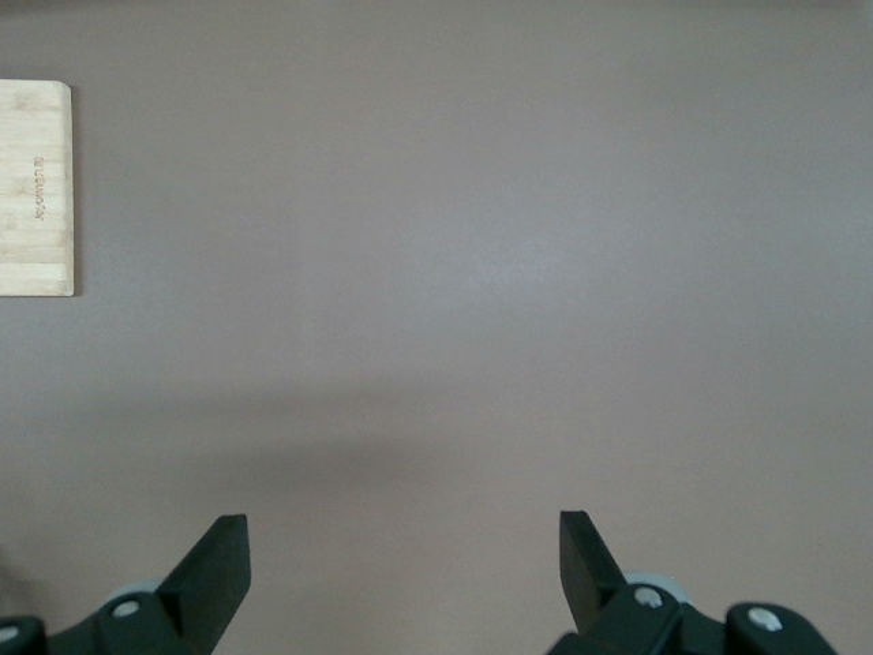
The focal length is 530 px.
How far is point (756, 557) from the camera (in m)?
0.619
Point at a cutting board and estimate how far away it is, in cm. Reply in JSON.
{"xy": [34, 108], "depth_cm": 58.0}
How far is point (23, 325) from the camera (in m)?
0.596
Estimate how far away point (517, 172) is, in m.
0.604
